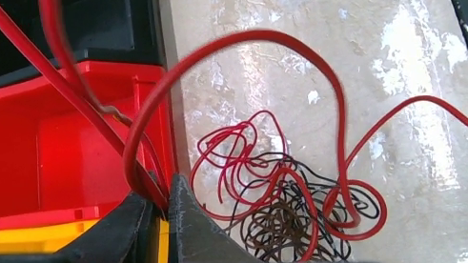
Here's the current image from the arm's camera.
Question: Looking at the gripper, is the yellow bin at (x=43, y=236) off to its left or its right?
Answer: It's left for the yellow bin at (x=43, y=236).

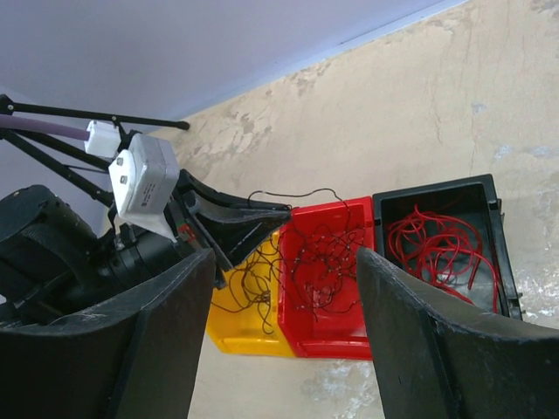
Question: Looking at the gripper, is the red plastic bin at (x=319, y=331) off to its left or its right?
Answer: It's right for the red plastic bin at (x=319, y=331).

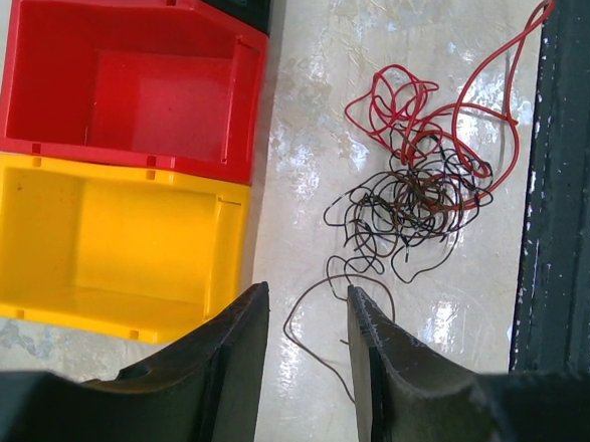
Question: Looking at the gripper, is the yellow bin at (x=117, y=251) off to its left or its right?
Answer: It's left for the yellow bin at (x=117, y=251).

